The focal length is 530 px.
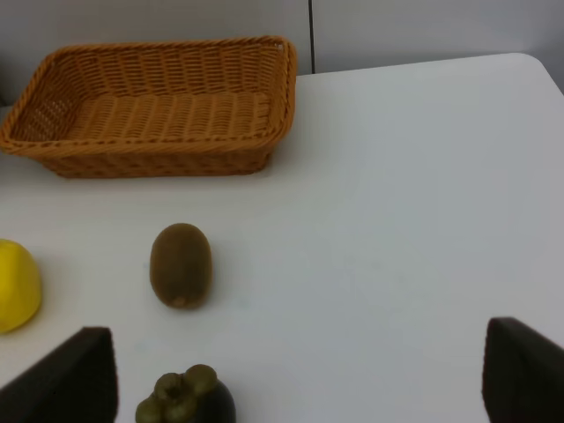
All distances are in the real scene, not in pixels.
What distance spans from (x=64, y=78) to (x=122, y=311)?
1.055ft

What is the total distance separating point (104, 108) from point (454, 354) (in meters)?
0.47

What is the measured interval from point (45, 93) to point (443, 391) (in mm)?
497

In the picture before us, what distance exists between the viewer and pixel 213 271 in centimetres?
45.8

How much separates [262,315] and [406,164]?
226 mm

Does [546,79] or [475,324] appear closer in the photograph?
[475,324]

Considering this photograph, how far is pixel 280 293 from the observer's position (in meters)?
0.44

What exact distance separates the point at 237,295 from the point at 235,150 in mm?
131

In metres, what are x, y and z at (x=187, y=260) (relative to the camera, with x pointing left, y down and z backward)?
(0.073, 0.036, -0.417)

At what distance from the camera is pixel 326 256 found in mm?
465

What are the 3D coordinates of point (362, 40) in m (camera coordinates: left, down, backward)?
(-0.102, -0.217, -0.661)

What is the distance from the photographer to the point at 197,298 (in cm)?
41.7

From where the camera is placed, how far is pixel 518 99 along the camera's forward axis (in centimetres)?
60.2

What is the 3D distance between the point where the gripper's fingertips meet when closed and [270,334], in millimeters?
301

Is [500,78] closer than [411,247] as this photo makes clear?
No

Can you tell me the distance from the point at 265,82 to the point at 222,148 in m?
0.18

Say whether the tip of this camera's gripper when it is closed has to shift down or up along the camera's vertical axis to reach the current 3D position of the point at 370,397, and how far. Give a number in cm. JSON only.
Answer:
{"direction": "down", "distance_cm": 9.8}

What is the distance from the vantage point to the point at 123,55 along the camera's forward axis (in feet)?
2.04

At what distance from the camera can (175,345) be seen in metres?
0.41

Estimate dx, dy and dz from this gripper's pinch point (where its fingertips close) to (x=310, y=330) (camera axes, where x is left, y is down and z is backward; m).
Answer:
(-0.019, 0.059, -0.295)

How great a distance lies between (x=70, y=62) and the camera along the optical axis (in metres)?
0.63

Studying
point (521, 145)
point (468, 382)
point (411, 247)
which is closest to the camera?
point (468, 382)

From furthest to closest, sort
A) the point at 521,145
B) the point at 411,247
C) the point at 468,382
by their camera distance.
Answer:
1. the point at 521,145
2. the point at 411,247
3. the point at 468,382

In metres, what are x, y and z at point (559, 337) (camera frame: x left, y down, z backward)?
(-0.208, 0.092, -0.400)

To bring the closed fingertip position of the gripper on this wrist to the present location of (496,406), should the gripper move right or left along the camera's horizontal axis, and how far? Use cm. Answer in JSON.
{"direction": "right", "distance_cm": 4.2}

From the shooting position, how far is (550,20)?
63.9cm
